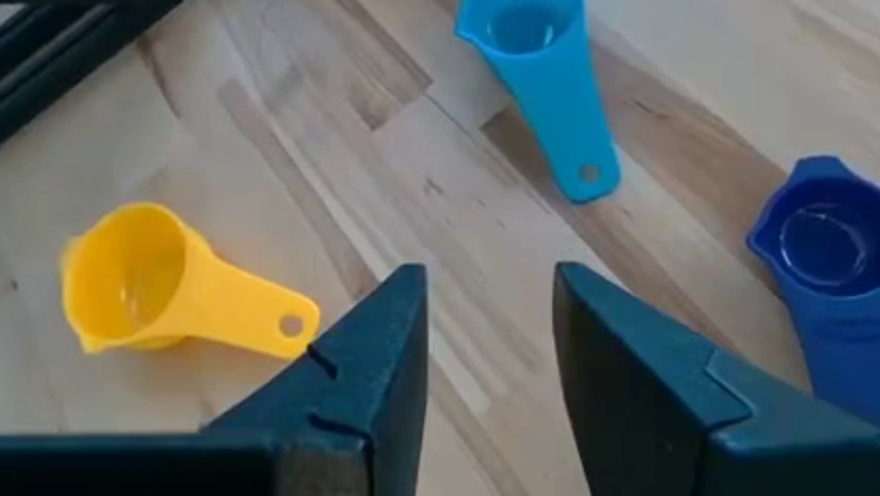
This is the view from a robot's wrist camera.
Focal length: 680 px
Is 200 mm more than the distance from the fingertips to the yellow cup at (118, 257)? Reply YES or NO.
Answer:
NO
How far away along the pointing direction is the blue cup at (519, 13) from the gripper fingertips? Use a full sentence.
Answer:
The remaining forward travel before the fingers are even with the blue cup at (519, 13) is 0.280 m.
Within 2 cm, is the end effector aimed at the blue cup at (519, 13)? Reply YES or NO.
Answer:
NO
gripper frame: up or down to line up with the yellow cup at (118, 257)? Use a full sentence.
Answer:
In the gripper's own frame, pointing straight at the yellow cup at (118, 257) requires the gripper to move down.
